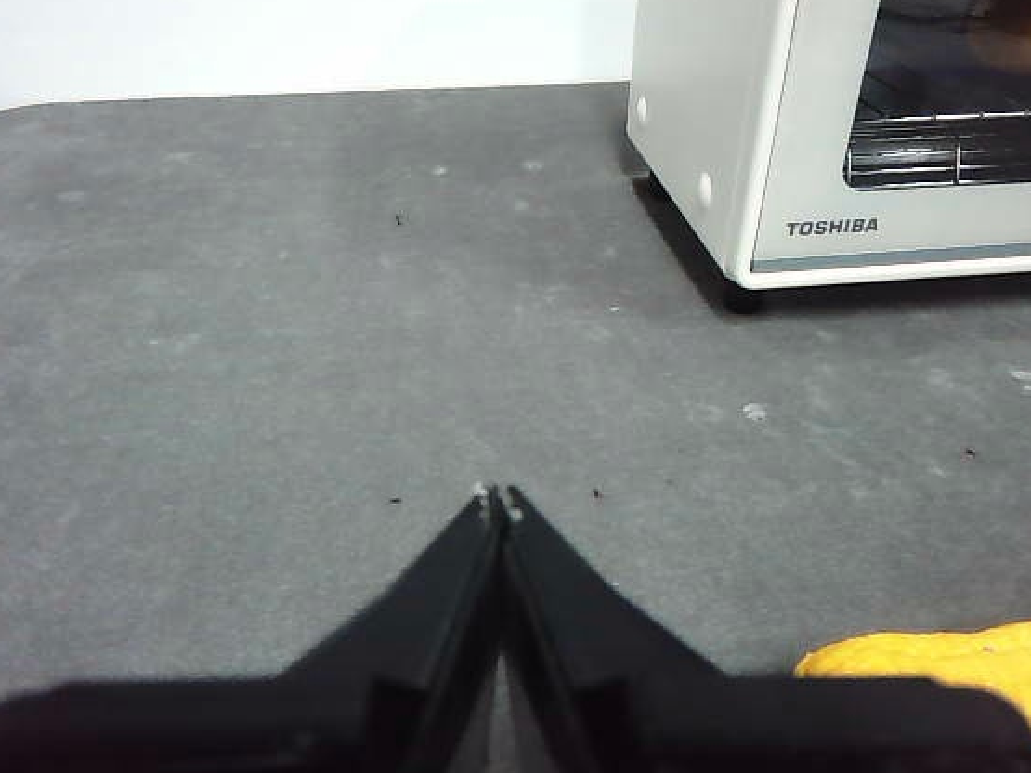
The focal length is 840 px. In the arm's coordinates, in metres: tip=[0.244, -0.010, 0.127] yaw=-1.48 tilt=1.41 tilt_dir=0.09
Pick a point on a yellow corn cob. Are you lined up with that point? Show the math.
Yellow corn cob: pixel (1024, 660)
Going straight down, the gripper lands: below the image
Offset right in the image ≈ 0.126 m
Offset up in the image ≈ 0.048 m
Image right, in the arm's axes = (cos(yaw), sin(yaw)) = (cos(-1.48), sin(-1.48)) = (0.091, -0.996)
Image up, in the arm's axes = (-sin(yaw), cos(yaw)) = (0.996, 0.091)
Move = offset right × image right + offset up × image up = 0.126 × (0.091, -0.996) + 0.048 × (0.996, 0.091) = (0.059, -0.121) m
Goal = tip + move = (0.244, -0.010) + (0.059, -0.121) = (0.303, -0.131) m
Distance to move = √(0.059² + (-0.121)²) = 0.135 m
Lined up (within 0.02 m)? 0.135 ≥ 0.02, so no
